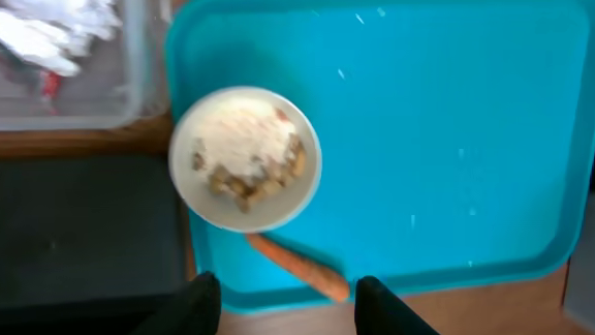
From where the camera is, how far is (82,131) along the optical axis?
290mm

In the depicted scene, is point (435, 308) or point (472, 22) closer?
point (472, 22)

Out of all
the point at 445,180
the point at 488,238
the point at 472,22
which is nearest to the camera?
the point at 472,22

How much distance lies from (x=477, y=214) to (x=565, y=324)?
0.216m

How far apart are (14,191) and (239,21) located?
25.1 centimetres

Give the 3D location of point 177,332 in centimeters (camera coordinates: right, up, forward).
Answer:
(-2.3, -3.1, 6.2)

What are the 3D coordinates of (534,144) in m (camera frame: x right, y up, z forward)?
(0.247, 0.024, 0.352)

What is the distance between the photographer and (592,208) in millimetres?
370

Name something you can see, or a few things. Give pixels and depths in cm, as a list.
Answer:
- white tissue [63,22]: 23.6 cm
- bowl [245,159]: 29.4 cm

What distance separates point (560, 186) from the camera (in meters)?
0.370

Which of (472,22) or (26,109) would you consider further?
(472,22)

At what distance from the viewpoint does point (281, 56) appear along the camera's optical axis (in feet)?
0.972

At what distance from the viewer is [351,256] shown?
35.6 centimetres

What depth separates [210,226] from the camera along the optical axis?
32.6 centimetres

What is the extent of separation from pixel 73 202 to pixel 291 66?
9.24 inches

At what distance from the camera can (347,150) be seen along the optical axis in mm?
326

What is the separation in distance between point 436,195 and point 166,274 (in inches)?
11.31

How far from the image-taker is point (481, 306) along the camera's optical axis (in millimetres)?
402
